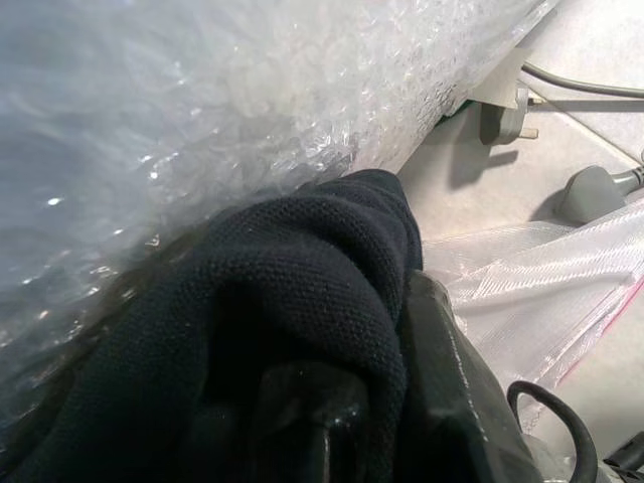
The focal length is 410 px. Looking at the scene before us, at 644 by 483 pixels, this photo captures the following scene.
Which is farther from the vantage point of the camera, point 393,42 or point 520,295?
point 520,295

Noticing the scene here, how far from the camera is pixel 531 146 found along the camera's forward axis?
1.110ft

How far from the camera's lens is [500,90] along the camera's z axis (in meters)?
0.28

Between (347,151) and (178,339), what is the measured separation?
65 millimetres

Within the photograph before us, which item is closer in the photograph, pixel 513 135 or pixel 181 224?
pixel 181 224

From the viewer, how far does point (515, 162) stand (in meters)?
0.35

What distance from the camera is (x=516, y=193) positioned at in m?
0.35

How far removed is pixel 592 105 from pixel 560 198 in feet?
0.25

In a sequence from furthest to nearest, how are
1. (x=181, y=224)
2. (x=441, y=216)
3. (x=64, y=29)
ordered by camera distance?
(x=441, y=216) → (x=181, y=224) → (x=64, y=29)

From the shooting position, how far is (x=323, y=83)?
8.3 cm

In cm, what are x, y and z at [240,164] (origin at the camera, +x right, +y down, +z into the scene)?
(-1.6, -1.4, 7.7)

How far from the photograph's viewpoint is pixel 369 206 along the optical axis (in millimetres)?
79

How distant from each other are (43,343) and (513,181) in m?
0.36

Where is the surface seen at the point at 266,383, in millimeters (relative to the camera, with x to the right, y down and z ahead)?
(-9, 21, 60)

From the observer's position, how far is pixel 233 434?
64mm

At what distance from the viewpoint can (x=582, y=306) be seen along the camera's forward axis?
0.30 m

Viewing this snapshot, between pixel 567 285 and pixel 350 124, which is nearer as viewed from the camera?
pixel 350 124

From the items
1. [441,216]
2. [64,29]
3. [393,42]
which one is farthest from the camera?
[441,216]

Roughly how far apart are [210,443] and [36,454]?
26mm

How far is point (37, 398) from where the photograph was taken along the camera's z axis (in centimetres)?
7.0

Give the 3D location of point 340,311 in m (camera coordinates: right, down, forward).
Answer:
(0.002, 0.010, 0.058)

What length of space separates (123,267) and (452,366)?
5.6 cm

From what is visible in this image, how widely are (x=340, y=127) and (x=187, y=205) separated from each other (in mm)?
43
